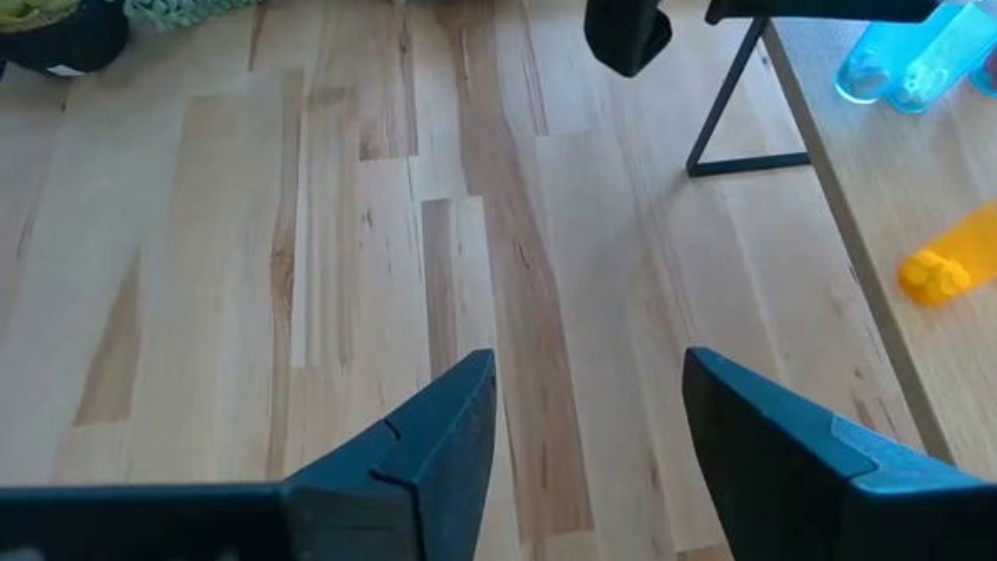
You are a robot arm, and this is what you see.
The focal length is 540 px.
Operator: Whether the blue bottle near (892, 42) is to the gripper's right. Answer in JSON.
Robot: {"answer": true}
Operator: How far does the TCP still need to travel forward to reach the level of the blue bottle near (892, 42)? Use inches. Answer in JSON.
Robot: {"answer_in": 6.4}
